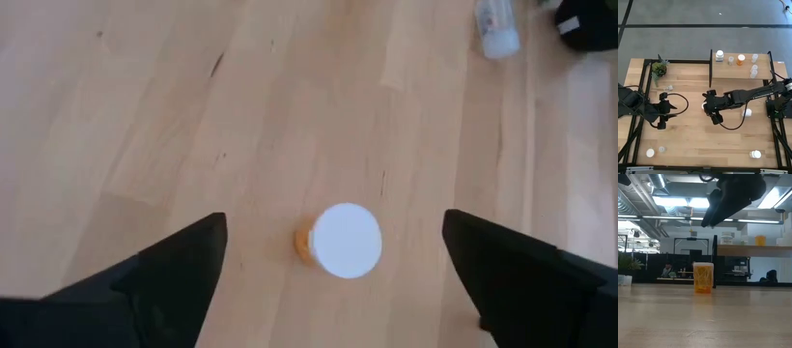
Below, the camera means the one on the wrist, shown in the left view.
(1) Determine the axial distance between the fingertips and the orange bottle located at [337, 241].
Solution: Looks like 6.7 cm.
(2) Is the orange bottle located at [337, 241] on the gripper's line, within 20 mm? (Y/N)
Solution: N
